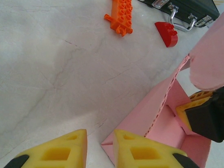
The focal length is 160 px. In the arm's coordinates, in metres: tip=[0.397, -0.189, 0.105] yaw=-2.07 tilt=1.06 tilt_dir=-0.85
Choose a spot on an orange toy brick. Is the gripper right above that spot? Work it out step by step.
Orange toy brick: pixel (120, 10)
Where the gripper would land: (54, 149)
Gap right in the image ≈ 0.073 m
Gap up in the image ≈ 0.215 m
Image right, in the arm's axes = (cos(yaw), sin(yaw)) = (cos(-2.07), sin(-2.07)) = (-0.479, -0.878)
Image up, in the arm's axes = (-sin(yaw), cos(yaw)) = (0.878, -0.479)
Move = gap right × image right + gap up × image up = 0.073 × (-0.479, -0.878) + 0.215 × (0.878, -0.479) = (0.154, -0.167) m
Target = tip + move = (0.397, -0.189) + (0.154, -0.167) = (0.551, -0.356) m
Length of the move = √(0.154² + (-0.167)²) = 0.227 m
Lined up (within 0.02 m)? 0.227 ≥ 0.02, so no
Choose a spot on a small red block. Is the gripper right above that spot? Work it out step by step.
Small red block: pixel (167, 34)
Where the gripper would land: (54, 149)
Gap right in the image ≈ 0.211 m
Gap up in the image ≈ 0.239 m
Image right, in the arm's axes = (cos(yaw), sin(yaw)) = (cos(-2.07), sin(-2.07)) = (-0.479, -0.878)
Image up, in the arm's axes = (-sin(yaw), cos(yaw)) = (0.878, -0.479)
Move = gap right × image right + gap up × image up = 0.211 × (-0.479, -0.878) + 0.239 × (0.878, -0.479) = (0.109, -0.300) m
Target = tip + move = (0.397, -0.189) + (0.109, -0.300) = (0.506, -0.489) m
Length of the move = √(0.109² + (-0.300)²) = 0.319 m
Lined up (within 0.02 m)? 0.319 ≥ 0.02, so no
